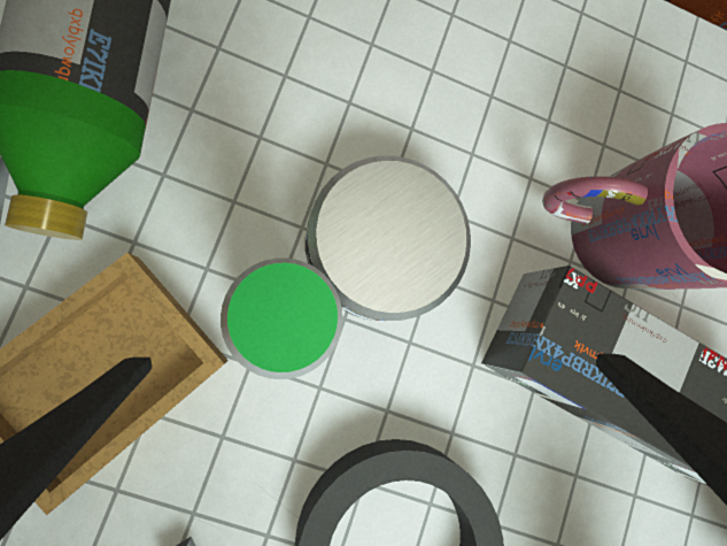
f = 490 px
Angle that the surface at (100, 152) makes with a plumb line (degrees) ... 28
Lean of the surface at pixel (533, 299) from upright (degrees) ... 0
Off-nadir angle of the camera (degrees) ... 11
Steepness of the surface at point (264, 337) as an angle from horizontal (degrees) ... 0
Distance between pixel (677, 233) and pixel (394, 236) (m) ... 0.128
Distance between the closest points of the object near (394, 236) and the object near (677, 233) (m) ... 0.043
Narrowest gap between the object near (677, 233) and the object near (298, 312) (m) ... 0.128
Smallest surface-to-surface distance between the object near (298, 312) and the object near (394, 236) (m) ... 0.004
